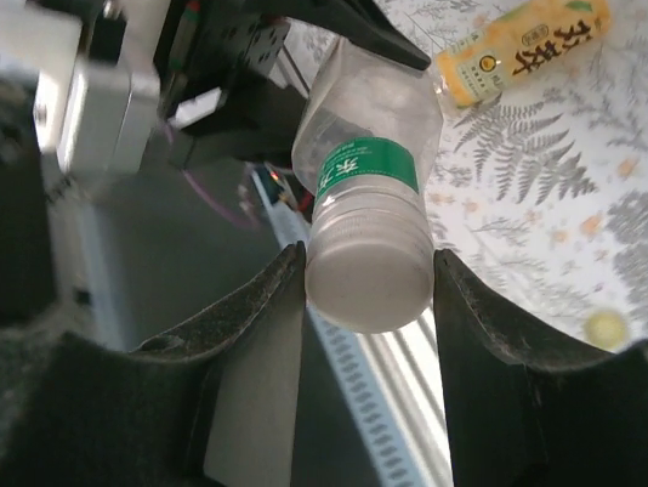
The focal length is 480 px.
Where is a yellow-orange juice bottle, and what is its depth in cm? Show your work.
Location: (573, 12)
Edge pixels: (524, 2), (557, 58)
Size in the image = sqrt((557 - 524)**2 + (58 - 2)**2) = 65 px
Actual size ~ 5.9 cm
Distance = focal length * actual size / size in the image = 480 * 5.9 / 65 = 43.6 cm
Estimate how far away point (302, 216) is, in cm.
58.6
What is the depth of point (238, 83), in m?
0.256
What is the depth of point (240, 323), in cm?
8.5
